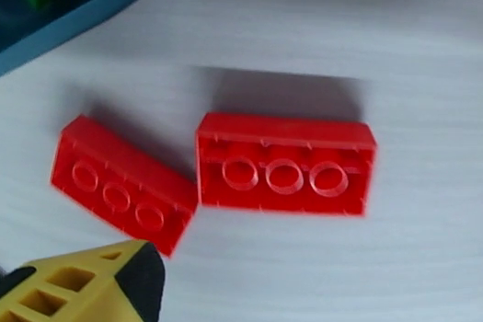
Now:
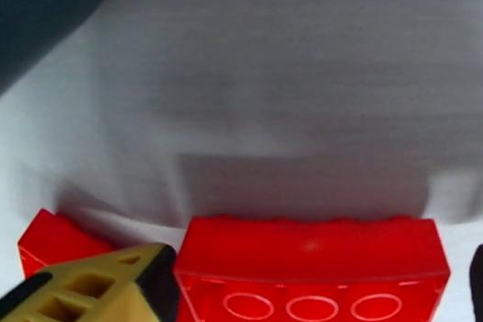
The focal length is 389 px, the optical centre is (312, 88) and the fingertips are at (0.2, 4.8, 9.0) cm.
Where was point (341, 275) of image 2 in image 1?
[306, 138]
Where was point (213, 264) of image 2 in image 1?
[222, 126]
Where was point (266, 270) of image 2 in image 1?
[257, 131]
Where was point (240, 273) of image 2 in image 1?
[240, 131]
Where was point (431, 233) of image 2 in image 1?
[364, 130]
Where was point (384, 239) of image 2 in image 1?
[332, 128]
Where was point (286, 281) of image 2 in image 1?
[266, 140]
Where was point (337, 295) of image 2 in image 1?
[302, 161]
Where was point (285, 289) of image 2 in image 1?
[268, 148]
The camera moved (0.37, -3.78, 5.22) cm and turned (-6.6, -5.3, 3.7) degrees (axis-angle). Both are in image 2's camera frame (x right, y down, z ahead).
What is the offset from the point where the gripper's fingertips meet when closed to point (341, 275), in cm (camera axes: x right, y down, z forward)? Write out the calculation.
Match in image 1: (306, 138)
Lens distortion: too large to triangulate
Depth by eye ≈ 7.6 cm
Right of the camera ≈ 0.6 cm
Down from the camera ≈ 4.0 cm
From the fingertips = (right, down, depth) - fingertips = (0.6, 4.0, 7.6) - (0.2, 4.8, 9.0) = (0.4, -0.8, -1.4) cm
Between the fingers? maybe
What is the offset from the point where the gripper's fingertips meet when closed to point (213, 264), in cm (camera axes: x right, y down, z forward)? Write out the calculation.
Match in image 1: (222, 126)
Lens distortion: too large to triangulate
Depth by eye ≈ 7.7 cm
Right of the camera ≈ -2.2 cm
Down from the camera ≈ 3.9 cm
From the fingertips = (right, down, depth) - fingertips = (-2.2, 3.9, 7.7) - (0.2, 4.8, 9.0) = (-2.4, -0.9, -1.3) cm
Between the fingers? maybe
